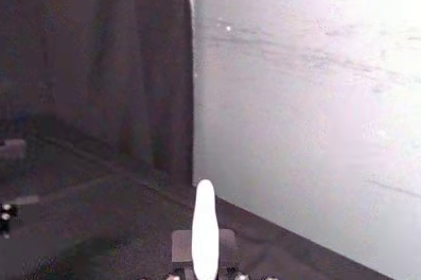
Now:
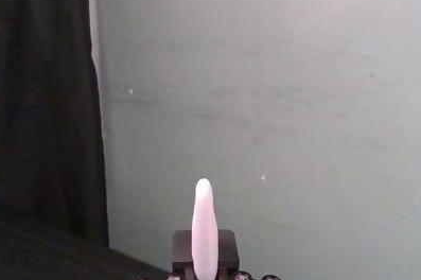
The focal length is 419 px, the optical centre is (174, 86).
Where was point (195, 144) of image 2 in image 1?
[300, 90]
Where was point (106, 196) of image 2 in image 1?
[194, 139]
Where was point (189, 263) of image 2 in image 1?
on the gripper
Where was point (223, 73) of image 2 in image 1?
[343, 10]
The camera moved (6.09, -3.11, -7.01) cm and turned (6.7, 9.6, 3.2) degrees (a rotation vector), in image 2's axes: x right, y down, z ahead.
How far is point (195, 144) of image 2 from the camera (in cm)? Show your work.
Match in image 1: (300, 90)
Lens distortion: small
With the camera's turn undone = (300, 90) rotated by (-6.7, -9.6, -3.2) degrees = (228, 133)
Shift in x = 228 - 195 = 33 px
Pixels from centre = 228 - 174 = 54 px
Depth = (focal length × move right - pixels from centre × move ahead) / shift = (419 × 6.09 - 54 × (-7.01)) / 33 = (2551.71 - (-378.54)) / 33 = 2930.25 / 33 = 88.8 cm
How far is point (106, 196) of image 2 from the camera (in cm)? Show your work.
Match in image 1: (194, 139)
Lens distortion: small
With the camera's turn undone = (194, 139) rotated by (-6.7, -9.6, -3.2) degrees = (128, 191)
Shift in x = 128 - 106 = 22 px
Pixels from centre = 128 - 174 = -46 px
Depth = (focal length × move right - pixels from centre × move ahead) / shift = (419 × 6.09 - (-46) × (-7.01)) / 22 = (2551.71 - 322.46) / 22 = 2229.25 / 22 = 101.3 cm
